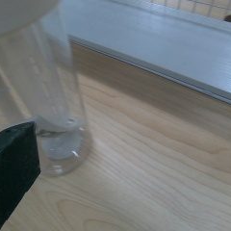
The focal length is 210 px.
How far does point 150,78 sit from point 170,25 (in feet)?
0.370

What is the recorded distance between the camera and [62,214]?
181 millimetres

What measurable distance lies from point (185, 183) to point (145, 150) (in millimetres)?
48

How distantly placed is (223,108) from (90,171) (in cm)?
16.3

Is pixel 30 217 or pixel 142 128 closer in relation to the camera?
pixel 30 217

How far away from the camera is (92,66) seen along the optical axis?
0.294 meters

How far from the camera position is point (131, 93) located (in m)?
0.258

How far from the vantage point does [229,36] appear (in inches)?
11.72

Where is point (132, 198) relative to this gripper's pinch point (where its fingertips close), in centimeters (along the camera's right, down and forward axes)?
(0.2, 6.5, 7.2)

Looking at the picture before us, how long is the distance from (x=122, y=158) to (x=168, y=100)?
91 millimetres

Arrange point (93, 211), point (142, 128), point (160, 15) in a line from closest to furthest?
point (93, 211) < point (142, 128) < point (160, 15)

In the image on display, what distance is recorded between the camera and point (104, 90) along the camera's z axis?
265 mm

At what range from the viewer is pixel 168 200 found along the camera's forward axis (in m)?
0.180

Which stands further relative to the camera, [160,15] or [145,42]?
[160,15]

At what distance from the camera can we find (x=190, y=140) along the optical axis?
21.3 centimetres

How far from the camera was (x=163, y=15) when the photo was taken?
34.2 centimetres

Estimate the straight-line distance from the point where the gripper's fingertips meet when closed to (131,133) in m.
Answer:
0.113

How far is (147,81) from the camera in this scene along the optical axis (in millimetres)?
269

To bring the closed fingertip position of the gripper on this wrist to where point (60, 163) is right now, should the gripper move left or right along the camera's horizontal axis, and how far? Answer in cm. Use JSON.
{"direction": "left", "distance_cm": 6.6}

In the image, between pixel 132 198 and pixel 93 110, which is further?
pixel 93 110

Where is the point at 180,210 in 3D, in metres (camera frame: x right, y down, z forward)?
(0.055, 0.081, 0.175)

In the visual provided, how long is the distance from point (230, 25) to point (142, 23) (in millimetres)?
137

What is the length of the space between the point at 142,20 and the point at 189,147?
228 millimetres

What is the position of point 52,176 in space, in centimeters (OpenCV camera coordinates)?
(-6.0, 5.9, 20.2)

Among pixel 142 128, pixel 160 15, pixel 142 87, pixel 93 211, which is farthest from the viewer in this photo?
pixel 160 15

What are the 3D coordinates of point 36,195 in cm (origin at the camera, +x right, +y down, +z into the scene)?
(-7.2, 7.3, 19.2)

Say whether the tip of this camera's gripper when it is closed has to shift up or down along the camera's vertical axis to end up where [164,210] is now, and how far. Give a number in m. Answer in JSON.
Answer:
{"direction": "down", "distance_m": 0.072}
